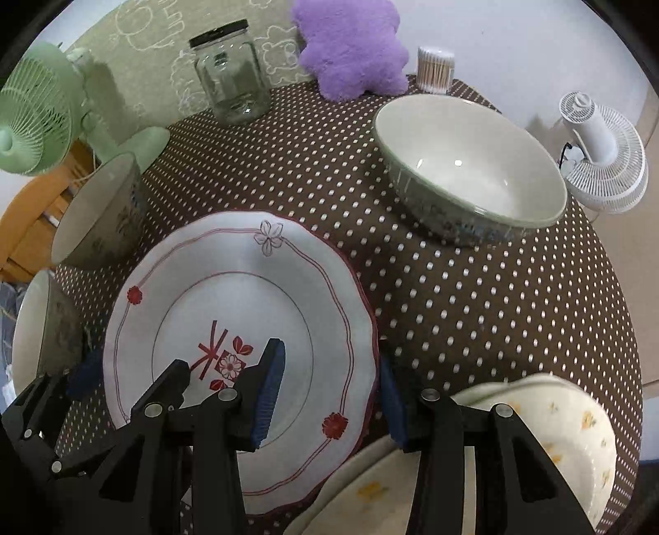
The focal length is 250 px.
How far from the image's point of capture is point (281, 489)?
8.3 centimetres

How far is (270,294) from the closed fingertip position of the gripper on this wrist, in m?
0.048

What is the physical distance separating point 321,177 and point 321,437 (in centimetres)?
18.8

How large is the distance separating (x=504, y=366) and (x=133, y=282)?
0.249 m

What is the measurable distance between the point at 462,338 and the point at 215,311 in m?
0.153

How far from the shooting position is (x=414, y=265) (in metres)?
0.158

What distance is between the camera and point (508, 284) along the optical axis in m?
0.143

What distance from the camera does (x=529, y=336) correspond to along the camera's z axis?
126mm

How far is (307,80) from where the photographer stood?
31.7cm

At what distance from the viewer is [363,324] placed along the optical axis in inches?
4.38

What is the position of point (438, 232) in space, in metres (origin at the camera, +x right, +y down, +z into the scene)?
(0.064, -0.028, 0.134)

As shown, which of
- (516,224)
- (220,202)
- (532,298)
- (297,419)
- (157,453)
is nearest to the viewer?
(157,453)

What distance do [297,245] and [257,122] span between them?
0.752 ft

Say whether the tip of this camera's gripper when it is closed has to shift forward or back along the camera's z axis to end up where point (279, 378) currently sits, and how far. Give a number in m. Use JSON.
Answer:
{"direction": "back", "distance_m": 0.020}

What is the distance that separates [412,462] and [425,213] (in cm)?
11.5

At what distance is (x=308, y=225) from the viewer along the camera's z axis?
179 mm

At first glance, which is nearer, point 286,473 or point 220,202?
point 286,473

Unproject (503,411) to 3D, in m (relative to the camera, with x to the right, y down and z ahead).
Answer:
(0.059, 0.043, 0.061)

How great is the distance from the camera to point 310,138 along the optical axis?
0.229m

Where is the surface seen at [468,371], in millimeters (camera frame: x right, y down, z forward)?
(82, 53, 125)

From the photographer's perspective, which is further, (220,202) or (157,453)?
(220,202)

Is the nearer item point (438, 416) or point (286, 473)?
point (438, 416)

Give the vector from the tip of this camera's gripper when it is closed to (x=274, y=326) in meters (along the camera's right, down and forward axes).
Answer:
(-0.031, -0.011, 0.012)

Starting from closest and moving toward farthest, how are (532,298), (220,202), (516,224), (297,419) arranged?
(516,224)
(297,419)
(532,298)
(220,202)

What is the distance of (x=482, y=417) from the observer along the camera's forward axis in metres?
0.066

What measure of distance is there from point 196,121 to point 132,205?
248 millimetres

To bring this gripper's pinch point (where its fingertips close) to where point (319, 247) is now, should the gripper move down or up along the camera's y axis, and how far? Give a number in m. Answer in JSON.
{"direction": "up", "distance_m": 0.054}
